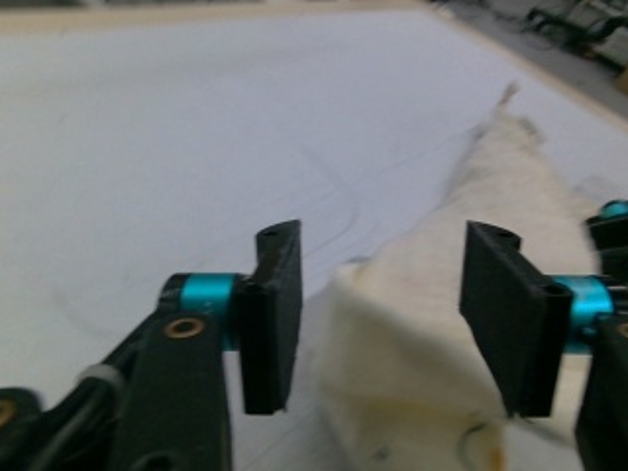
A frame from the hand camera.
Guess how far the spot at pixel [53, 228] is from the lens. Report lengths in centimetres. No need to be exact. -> about 18cm
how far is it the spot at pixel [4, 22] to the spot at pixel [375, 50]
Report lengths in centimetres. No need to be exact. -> about 28cm
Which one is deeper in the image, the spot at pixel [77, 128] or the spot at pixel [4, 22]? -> the spot at pixel [4, 22]
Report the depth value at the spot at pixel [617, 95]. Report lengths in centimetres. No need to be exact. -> about 246cm
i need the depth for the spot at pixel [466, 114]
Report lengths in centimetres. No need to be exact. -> about 35cm
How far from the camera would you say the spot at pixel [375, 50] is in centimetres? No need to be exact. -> about 39cm
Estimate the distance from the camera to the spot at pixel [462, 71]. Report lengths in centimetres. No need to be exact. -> about 41cm
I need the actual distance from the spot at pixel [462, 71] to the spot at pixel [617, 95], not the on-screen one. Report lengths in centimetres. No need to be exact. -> about 275cm
